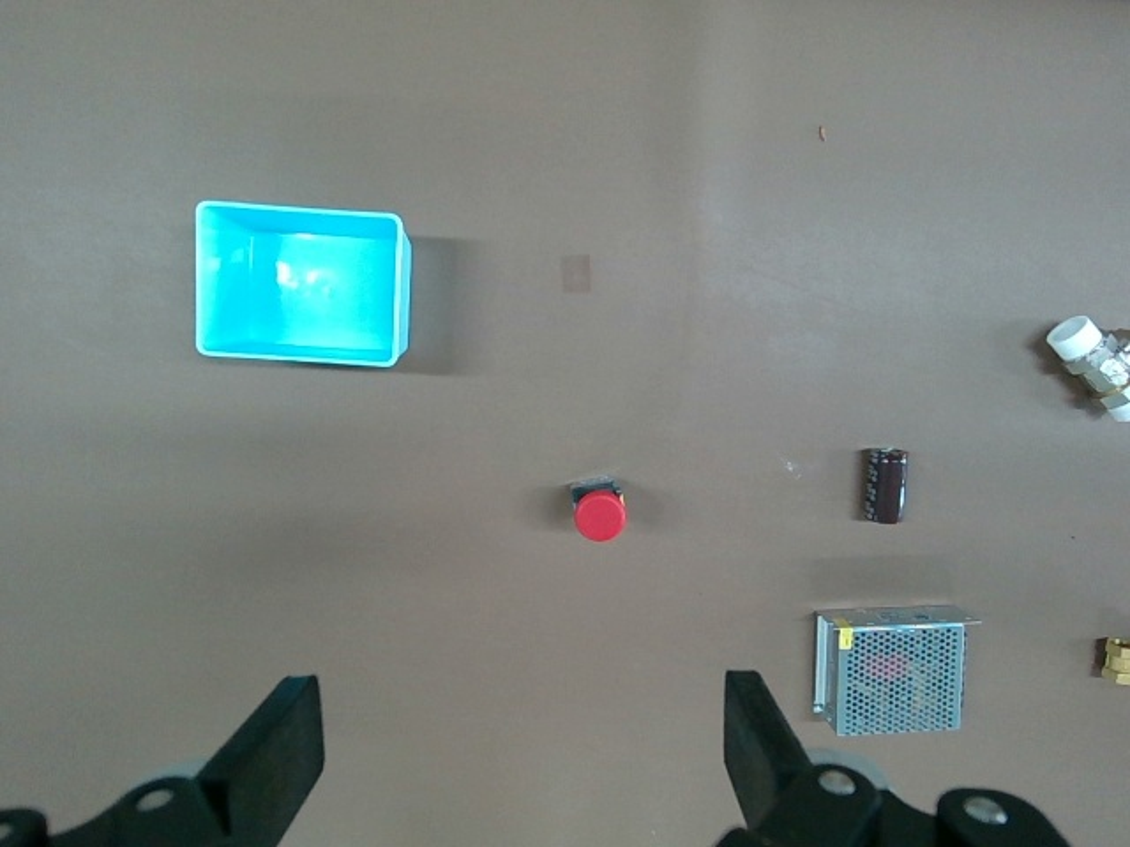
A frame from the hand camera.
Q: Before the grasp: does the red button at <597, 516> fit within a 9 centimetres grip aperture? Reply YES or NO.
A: YES
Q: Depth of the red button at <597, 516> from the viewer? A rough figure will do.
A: About 0.51 metres
